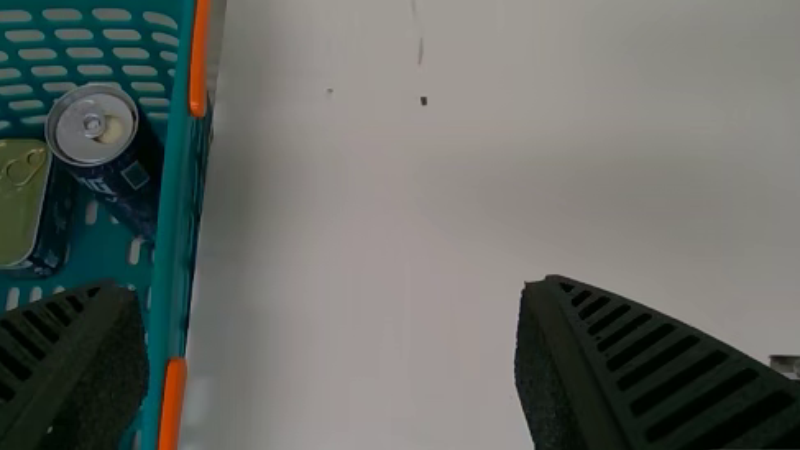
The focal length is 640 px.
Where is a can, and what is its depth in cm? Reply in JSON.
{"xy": [99, 133], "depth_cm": 37.0}
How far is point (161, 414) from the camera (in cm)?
26.8
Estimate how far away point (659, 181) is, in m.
0.376
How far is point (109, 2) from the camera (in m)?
0.405
